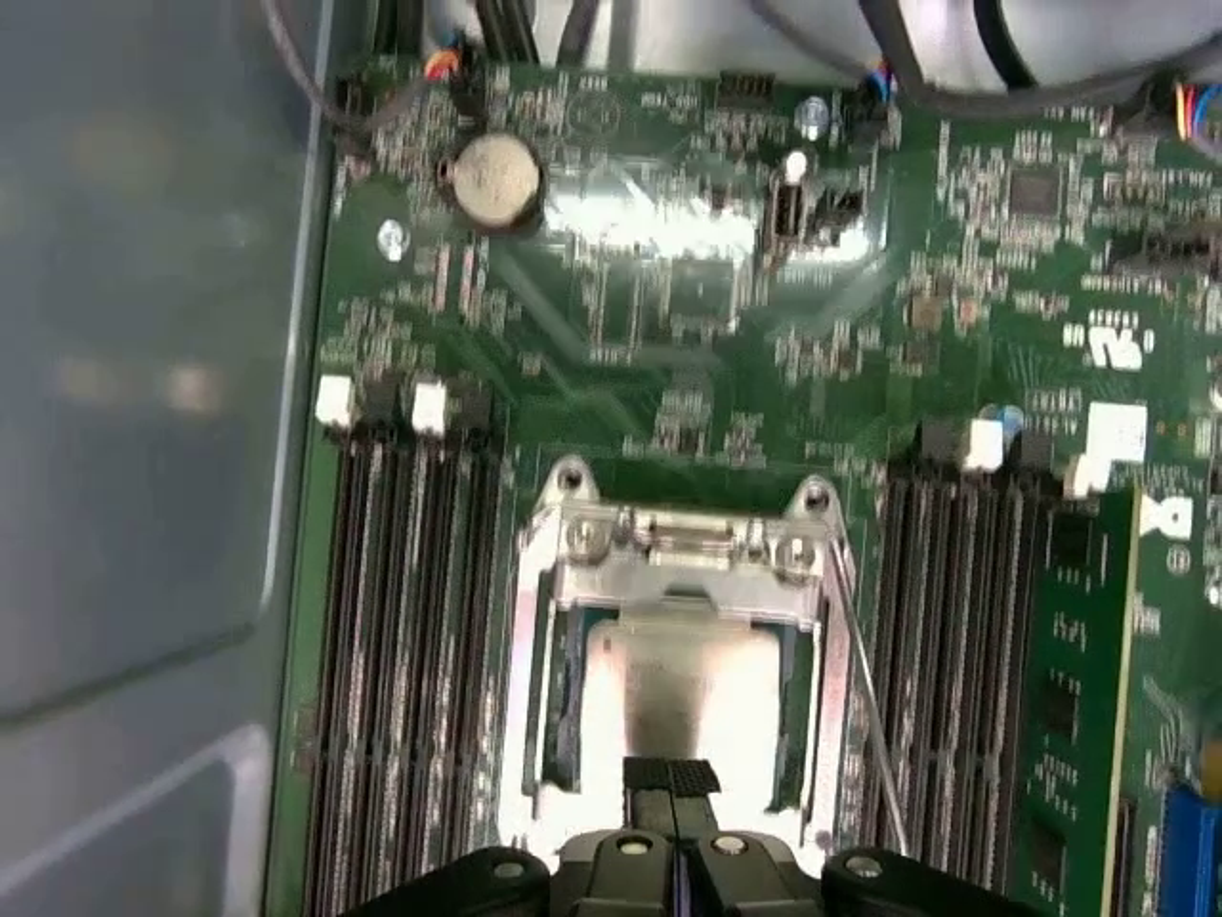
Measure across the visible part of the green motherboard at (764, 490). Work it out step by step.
Real size: about 20.5 cm
Edges: (306, 490), (1209, 490)
Size in the image = 1209 - 306 = 903 px
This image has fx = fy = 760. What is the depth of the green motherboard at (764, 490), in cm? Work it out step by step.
Depth = focal length * real size / size in the image = 760 * 20.5 / 903 = 17.3 cm
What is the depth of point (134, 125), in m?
0.115
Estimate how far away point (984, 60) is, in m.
0.183
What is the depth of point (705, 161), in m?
0.174
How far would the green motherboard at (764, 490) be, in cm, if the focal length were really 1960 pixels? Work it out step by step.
Depth = focal length * real size / size in the image = 1960 * 20.5 / 903 = 44.5 cm
